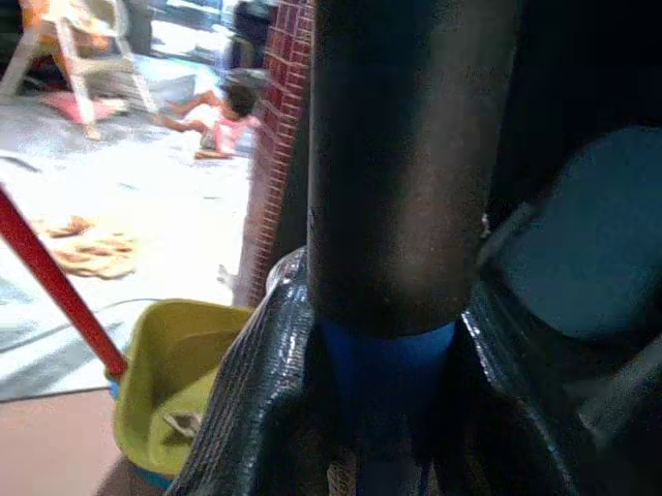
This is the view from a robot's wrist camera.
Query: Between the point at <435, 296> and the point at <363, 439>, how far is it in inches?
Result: 1 inch
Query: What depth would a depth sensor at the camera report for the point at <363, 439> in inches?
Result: 3 inches
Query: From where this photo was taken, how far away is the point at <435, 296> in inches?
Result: 2 inches
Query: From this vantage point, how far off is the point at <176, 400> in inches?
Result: 25 inches
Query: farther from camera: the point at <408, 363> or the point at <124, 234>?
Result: the point at <124, 234>
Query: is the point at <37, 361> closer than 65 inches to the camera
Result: yes
